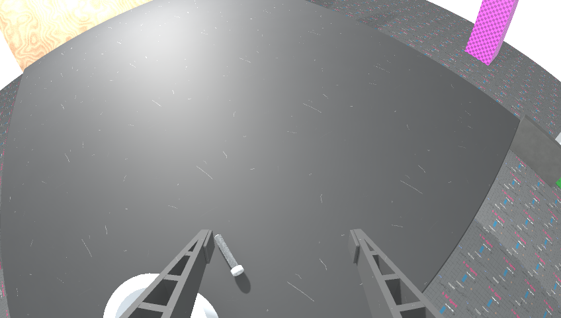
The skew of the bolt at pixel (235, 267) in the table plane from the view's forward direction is 31°.
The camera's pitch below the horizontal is 52°.
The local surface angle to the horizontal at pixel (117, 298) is 0°.
